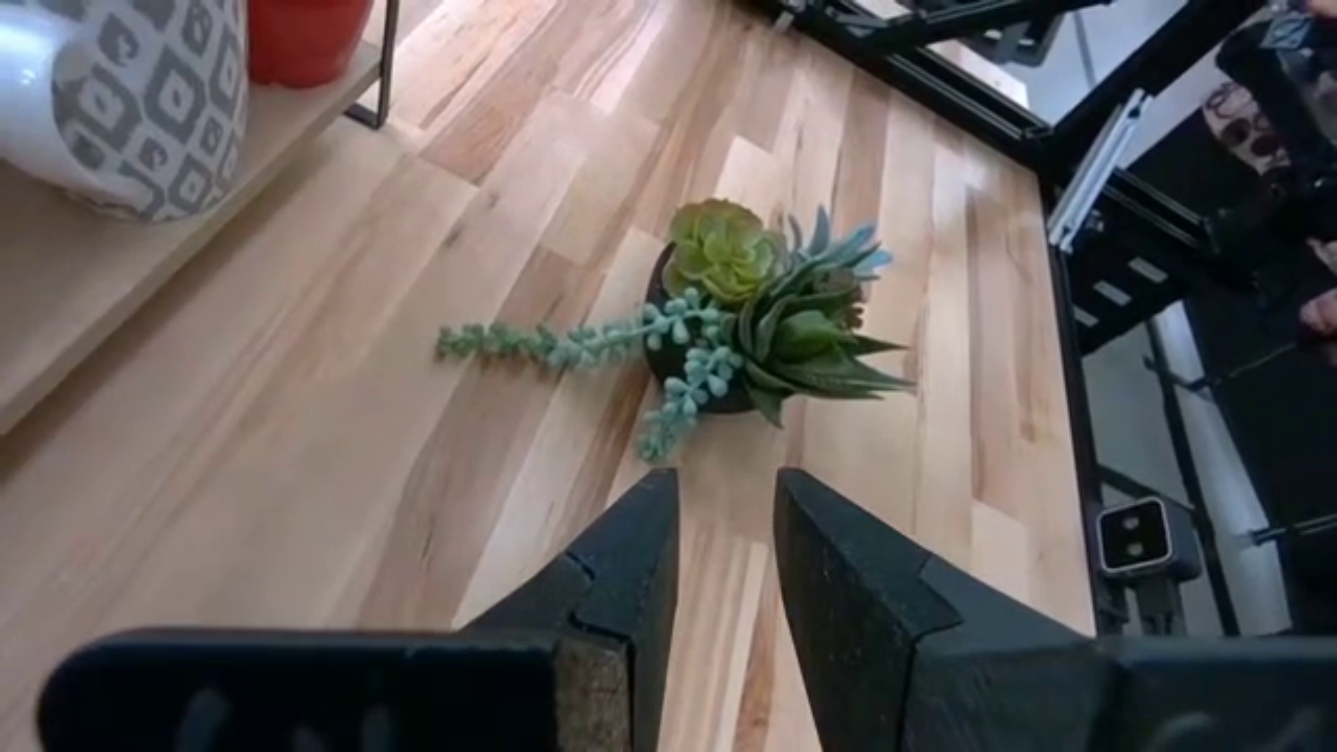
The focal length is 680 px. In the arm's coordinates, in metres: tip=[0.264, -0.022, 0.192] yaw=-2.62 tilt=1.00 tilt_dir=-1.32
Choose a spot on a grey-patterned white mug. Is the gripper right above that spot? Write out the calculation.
Grey-patterned white mug: pixel (122, 69)
Going straight down, the gripper lands at: (501, 700)
Gap right in the image ~ -0.154 m
Gap up in the image ~ 0.137 m
Image right, in the arm's axes = (cos(yaw), sin(yaw)) = (cos(-2.62), sin(-2.62)) = (-0.867, -0.498)
Image up, in the arm's axes = (-sin(yaw), cos(yaw)) = (0.498, -0.867)
Move = gap right * image right + gap up * image up = -0.154 * (-0.867, -0.498) + 0.137 * (0.498, -0.867) = (0.202, -0.042) m
Target = tip + move = (0.264, -0.022) + (0.202, -0.042) = (0.466, -0.064) m
Distance to move = sqrt(0.202**2 + (-0.042)**2) = 0.206 m
Lined up (within 0.02 m)? 0.206 >= 0.02, so no
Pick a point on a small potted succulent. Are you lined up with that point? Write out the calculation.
Small potted succulent: pixel (748, 341)
Going straight down, the gripper lands at: (501, 700)
Gap right in the image ~ 0.075 m
Gap up in the image ~ 0.140 m
Image right, in the arm's axes = (cos(yaw), sin(yaw)) = (cos(-2.62), sin(-2.62)) = (-0.867, -0.498)
Image up, in the arm's axes = (-sin(yaw), cos(yaw)) = (0.498, -0.867)
Move = gap right * image right + gap up * image up = 0.075 * (-0.867, -0.498) + 0.140 * (0.498, -0.867) = (0.005, -0.159) m
Target = tip + move = (0.264, -0.022) + (0.005, -0.159) = (0.269, -0.181) m
Distance to move = sqrt(0.005**2 + (-0.159)**2) = 0.159 m
Lined up (within 0.02 m)? 0.159 >= 0.02, so no
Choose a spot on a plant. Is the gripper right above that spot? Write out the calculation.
Plant: pixel (725, 249)
Going straight down, the gripper lands at: (501, 700)
Gap right in the image ~ 0.067 m
Gap up in the image ~ 0.197 m
Image right, in the arm's axes = (cos(yaw), sin(yaw)) = (cos(-2.62), sin(-2.62)) = (-0.867, -0.498)
Image up, in the arm's axes = (-sin(yaw), cos(yaw)) = (0.498, -0.867)
Move = gap right * image right + gap up * image up = 0.067 * (-0.867, -0.498) + 0.197 * (0.498, -0.867) = (0.040, -0.204) m
Target = tip + move = (0.264, -0.022) + (0.040, -0.204) = (0.304, -0.226) m
Distance to move = sqrt(0.040**2 + (-0.204)**2) = 0.208 m
Lined up (within 0.02 m)? 0.208 >= 0.02, so no
